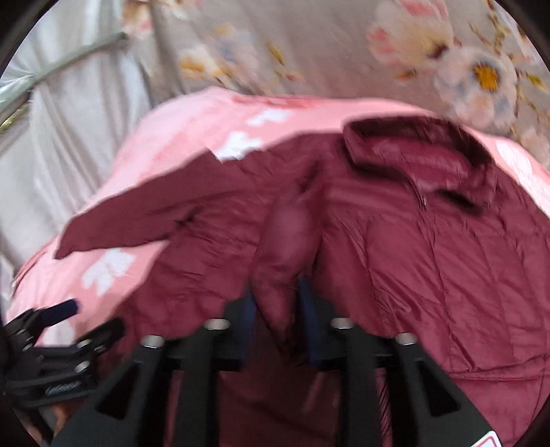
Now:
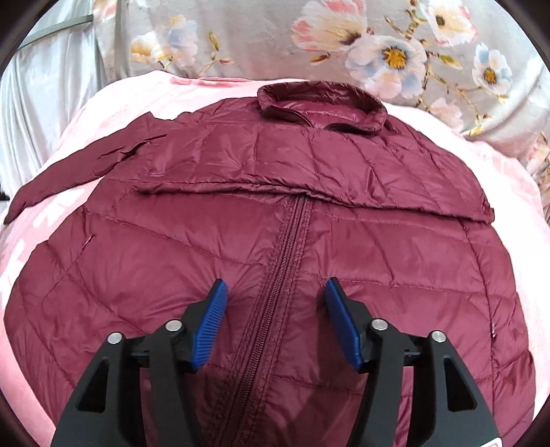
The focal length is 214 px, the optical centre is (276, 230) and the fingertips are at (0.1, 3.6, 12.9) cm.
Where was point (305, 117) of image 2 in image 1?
[405, 172]
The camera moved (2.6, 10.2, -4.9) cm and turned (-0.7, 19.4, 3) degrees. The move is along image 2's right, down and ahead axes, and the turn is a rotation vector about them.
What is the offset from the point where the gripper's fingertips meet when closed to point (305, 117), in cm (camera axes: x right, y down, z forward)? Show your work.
In image 1: (405, 172)
Lens distortion: too large to triangulate
Depth: about 28.6 cm
Right of the camera: about 4.3 cm
Down from the camera: about -16.9 cm
From the fingertips = (right, down, depth) - fingertips = (4.3, -16.9, 28.6) - (0.1, 3.6, 12.9) = (4.2, -20.5, 15.7) cm
Between the fingers? no
